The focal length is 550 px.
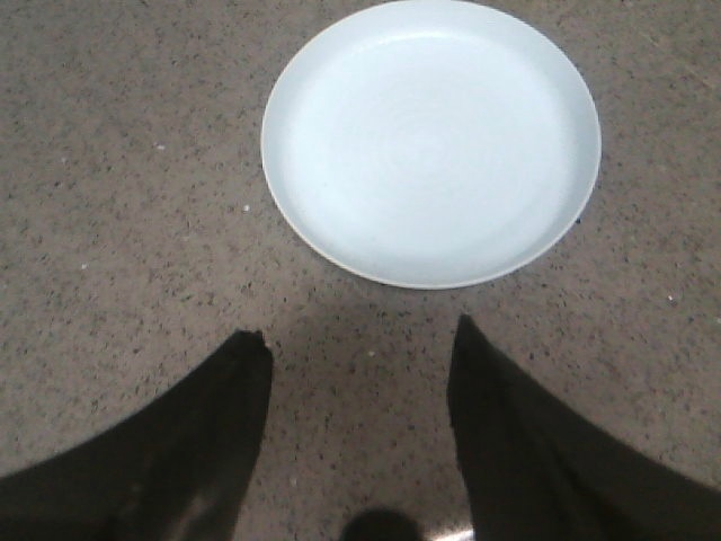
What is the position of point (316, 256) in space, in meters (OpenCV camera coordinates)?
(-0.025, 0.006, 0.301)

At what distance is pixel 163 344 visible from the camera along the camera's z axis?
0.289 meters

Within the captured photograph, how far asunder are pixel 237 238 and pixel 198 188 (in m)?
0.040

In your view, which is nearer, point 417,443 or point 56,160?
point 417,443

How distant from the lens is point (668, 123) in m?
0.316

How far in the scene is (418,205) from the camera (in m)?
0.304

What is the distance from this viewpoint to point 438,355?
278 mm

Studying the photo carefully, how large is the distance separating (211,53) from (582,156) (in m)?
0.235

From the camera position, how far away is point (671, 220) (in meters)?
0.296

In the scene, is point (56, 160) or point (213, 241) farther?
point (56, 160)

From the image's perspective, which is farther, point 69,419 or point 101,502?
point 69,419

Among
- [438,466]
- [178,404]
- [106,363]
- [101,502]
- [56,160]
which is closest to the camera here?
[101,502]

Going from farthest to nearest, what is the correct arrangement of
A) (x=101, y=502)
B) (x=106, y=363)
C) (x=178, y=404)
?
1. (x=106, y=363)
2. (x=178, y=404)
3. (x=101, y=502)

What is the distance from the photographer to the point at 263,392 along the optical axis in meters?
0.115

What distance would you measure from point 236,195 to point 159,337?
0.289 ft

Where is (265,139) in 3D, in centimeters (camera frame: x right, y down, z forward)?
(-5.3, -5.9, 30.5)

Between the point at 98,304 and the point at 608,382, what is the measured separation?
0.265 metres

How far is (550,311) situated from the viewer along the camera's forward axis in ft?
0.927

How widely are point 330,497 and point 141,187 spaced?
20.0cm

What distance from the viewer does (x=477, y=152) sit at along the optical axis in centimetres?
31.3

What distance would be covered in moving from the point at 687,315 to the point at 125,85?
0.348 meters

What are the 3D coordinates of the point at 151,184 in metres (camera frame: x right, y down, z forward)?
(-0.123, -0.036, 0.324)

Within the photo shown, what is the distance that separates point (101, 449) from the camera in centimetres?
7.4
